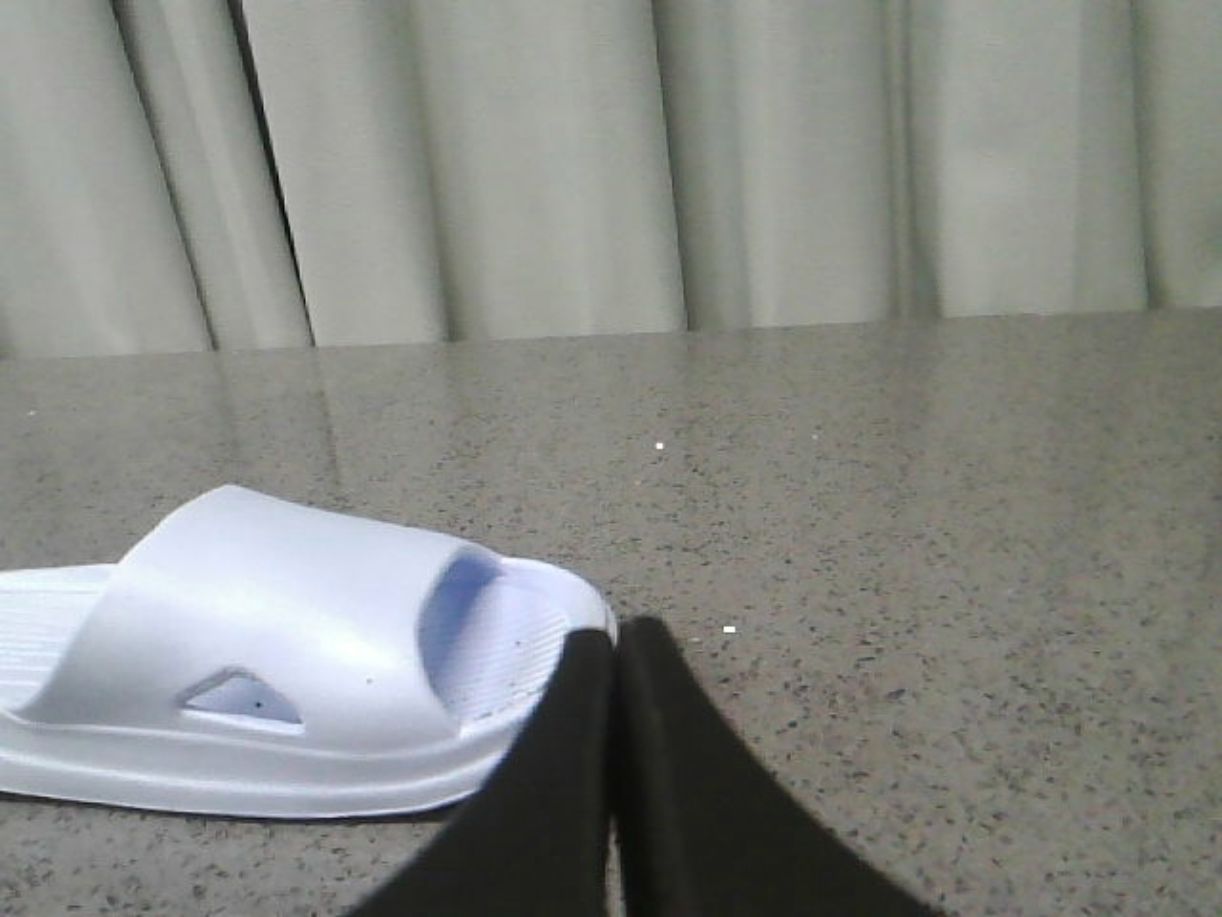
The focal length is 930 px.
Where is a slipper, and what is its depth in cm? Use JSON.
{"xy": [277, 660], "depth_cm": 22.7}
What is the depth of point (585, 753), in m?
0.08
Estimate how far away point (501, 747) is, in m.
0.22
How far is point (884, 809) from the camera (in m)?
0.22
